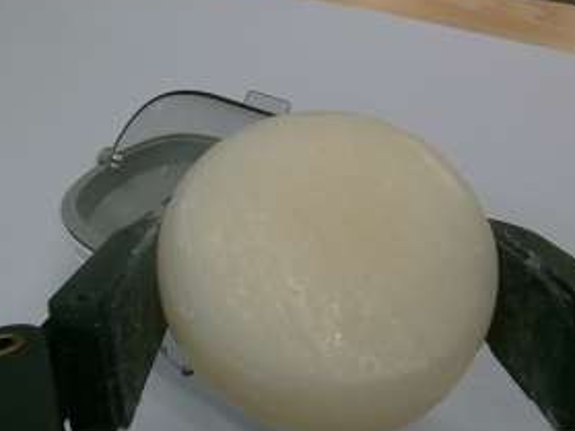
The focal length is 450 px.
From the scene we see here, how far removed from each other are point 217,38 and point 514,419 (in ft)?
0.985

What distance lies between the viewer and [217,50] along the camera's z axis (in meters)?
0.323

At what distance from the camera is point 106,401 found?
0.223 feet

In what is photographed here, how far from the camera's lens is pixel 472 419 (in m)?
0.161

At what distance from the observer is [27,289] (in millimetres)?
219

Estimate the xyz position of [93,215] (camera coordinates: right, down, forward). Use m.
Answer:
(-0.078, 0.000, 0.180)

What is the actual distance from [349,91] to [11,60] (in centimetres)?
27.1

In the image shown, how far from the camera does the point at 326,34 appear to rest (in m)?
0.319

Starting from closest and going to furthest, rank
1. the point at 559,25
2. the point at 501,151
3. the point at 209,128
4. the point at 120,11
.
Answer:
the point at 209,128 → the point at 501,151 → the point at 559,25 → the point at 120,11

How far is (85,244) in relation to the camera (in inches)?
6.23

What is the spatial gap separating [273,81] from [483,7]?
0.167 meters

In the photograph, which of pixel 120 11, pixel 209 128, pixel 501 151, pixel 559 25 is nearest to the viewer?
pixel 209 128

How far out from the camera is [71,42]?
14.08 inches

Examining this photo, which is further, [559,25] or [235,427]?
[559,25]

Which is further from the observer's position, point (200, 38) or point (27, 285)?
point (200, 38)

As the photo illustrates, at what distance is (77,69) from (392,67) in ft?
0.752

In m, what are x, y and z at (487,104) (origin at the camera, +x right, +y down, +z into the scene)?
(0.114, -0.063, 0.257)

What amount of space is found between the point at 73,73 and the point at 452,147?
27.1 centimetres

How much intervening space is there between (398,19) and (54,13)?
29.5 centimetres

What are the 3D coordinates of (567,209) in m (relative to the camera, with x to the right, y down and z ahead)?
(0.131, -0.003, 0.209)

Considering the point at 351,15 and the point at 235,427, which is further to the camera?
the point at 351,15

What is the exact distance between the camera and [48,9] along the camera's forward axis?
1.302 feet

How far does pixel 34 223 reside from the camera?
0.245 meters
